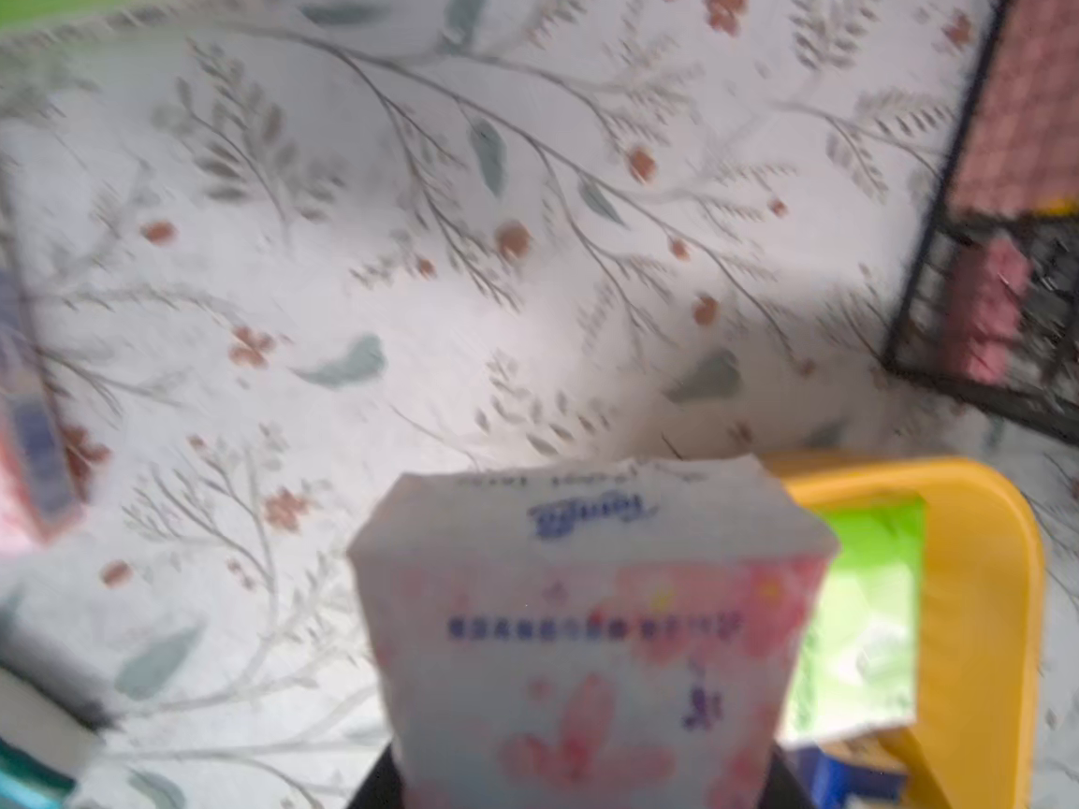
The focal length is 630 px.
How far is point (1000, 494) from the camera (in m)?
0.206
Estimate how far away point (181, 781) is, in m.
0.204
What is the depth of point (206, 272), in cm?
18.7
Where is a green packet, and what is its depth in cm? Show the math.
Location: (861, 645)
Opposite edges: (846, 736), (859, 508)
Size in pixels = √((859 - 846)² + (736 - 508)²) = 228 px
Real size ≈ 7.1 cm
Depth = focal length · real size / size in pixels = 630 · 7.1 / 228 = 19.6 cm
